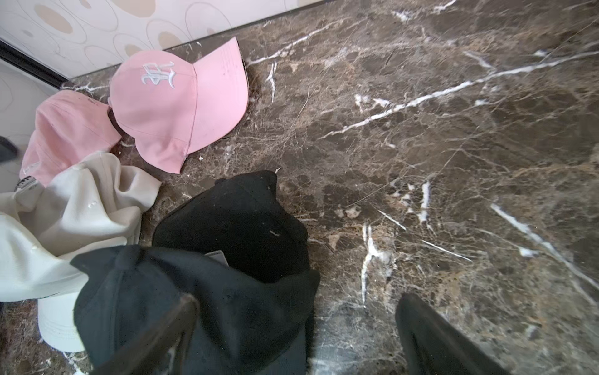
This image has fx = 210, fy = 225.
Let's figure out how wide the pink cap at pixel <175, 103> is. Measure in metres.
0.181 metres
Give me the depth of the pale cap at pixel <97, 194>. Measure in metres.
0.269 metres
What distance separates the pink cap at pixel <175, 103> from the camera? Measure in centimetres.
29.9 centimetres
